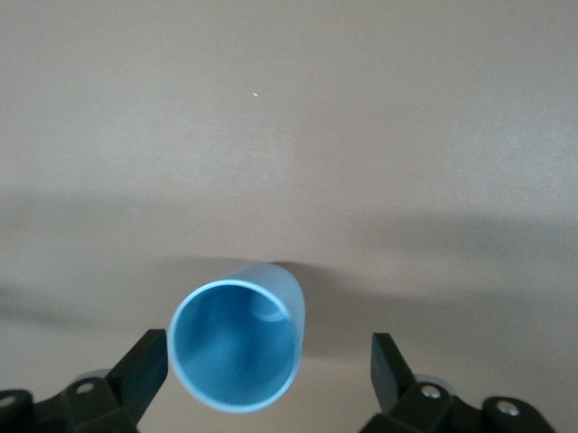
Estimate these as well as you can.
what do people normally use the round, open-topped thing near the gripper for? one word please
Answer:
drinking
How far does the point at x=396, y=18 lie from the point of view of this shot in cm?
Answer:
Maybe 27.1 cm.
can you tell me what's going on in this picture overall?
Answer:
a light blue cup sits on a plain greyish surface, with its open top facing the camera. the two black jaws of a gripper poke in from the bottom, one on each side of the cup. soft shadows fall across the surface and there's not much else around.
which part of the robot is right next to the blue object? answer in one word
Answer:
gripper
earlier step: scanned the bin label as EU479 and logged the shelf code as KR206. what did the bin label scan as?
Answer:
it scanned as EU479
